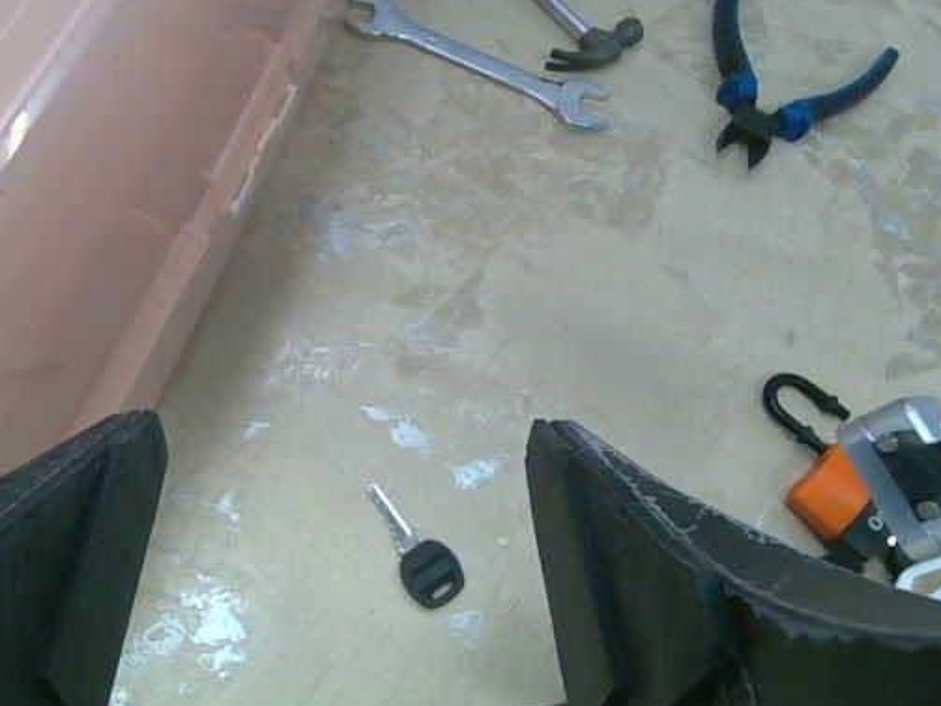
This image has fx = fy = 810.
Give the lateral move that would center the gripper on the key.
1. right 0.028 metres 2. left 0.028 metres
1
Depth to the key, please.
1. 1.742 metres 2. 0.799 metres 3. 0.168 metres 4. 0.366 metres
4
